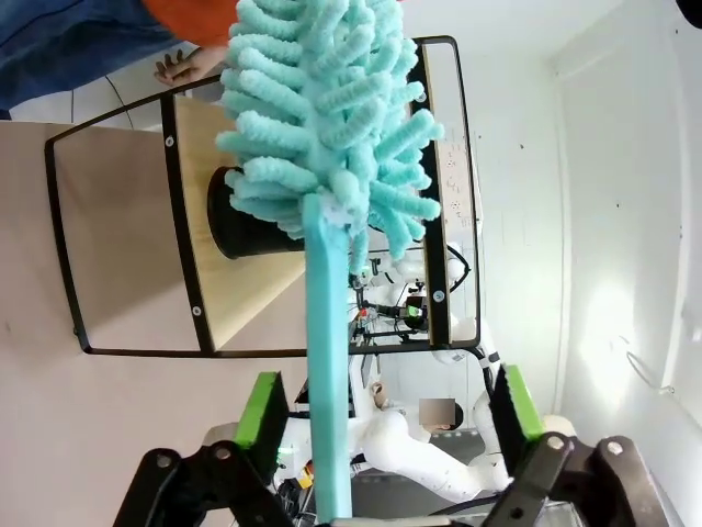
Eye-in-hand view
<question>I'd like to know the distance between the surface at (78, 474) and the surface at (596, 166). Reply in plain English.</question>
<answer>The vector from the surface at (78, 474) to the surface at (596, 166) has a length of 3.198 metres.</answer>
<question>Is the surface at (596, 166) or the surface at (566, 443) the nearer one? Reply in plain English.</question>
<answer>In this photo, of the surface at (596, 166) and the surface at (566, 443), the one closer to the camera is the surface at (566, 443).</answer>
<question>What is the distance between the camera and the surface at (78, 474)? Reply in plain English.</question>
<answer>The surface at (78, 474) sits 0.283 metres from the camera.</answer>
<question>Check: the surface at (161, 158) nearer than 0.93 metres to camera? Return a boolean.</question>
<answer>true</answer>
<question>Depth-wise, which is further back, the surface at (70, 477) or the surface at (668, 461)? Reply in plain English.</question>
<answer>Checking the surface at (70, 477) against the surface at (668, 461), the farther from the camera turns out to be the surface at (668, 461).</answer>
